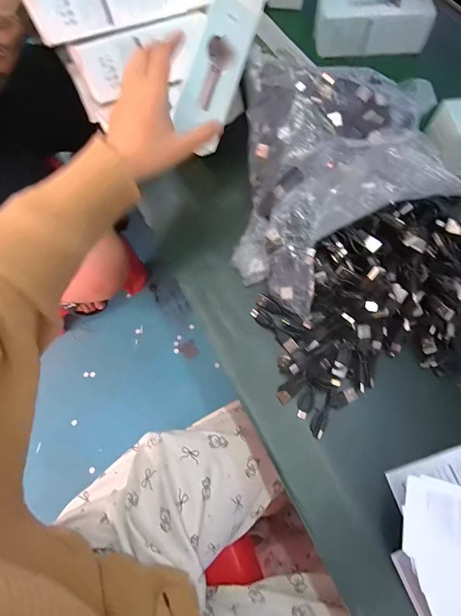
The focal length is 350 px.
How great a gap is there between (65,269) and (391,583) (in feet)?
1.39

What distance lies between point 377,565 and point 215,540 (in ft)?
0.77

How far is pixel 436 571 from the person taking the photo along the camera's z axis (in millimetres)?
273

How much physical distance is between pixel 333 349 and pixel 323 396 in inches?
1.89

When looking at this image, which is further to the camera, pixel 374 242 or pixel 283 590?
pixel 283 590

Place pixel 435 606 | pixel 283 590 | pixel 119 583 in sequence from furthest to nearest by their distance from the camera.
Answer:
pixel 283 590, pixel 119 583, pixel 435 606

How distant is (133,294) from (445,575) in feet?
3.56

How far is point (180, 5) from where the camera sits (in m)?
0.41

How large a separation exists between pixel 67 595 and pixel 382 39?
2.537 feet

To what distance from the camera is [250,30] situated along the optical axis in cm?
40.4

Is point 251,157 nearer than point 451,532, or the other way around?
point 451,532

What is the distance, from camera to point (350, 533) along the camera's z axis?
1.057 ft

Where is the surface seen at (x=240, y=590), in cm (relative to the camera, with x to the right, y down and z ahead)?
(1.4, 37.7, 49.0)

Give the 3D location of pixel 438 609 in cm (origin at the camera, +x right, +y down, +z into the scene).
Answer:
(15.4, 22.2, 26.6)

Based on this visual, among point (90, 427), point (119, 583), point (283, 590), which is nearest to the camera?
point (119, 583)

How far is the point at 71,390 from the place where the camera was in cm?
112.0

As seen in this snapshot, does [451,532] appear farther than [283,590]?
No

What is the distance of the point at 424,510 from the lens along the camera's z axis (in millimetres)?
285

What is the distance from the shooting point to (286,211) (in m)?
0.37

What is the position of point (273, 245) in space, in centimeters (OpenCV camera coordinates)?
(4.6, -6.8, 37.7)

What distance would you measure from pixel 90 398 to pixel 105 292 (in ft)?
1.85

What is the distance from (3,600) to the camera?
228 mm

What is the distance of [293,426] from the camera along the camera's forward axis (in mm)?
353
